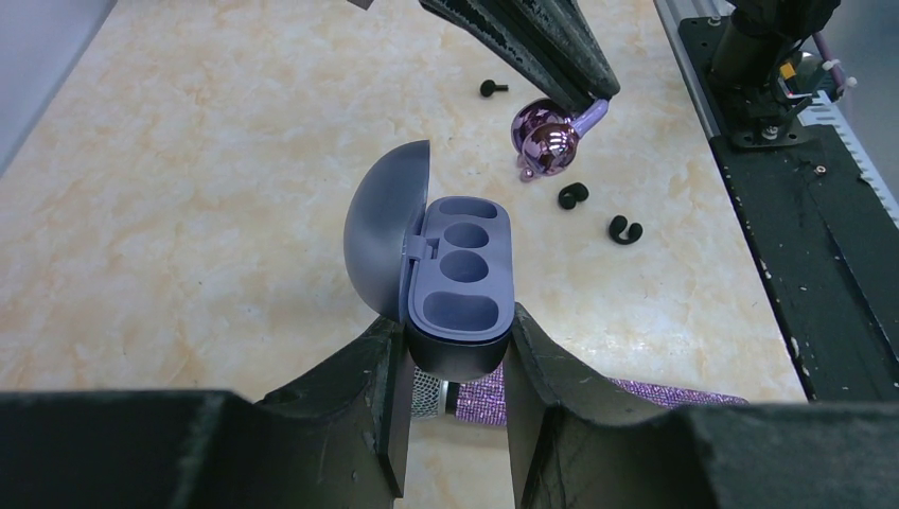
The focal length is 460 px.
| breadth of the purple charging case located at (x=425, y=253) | 5.6 cm |
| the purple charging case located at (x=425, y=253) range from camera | 12.5 cm |
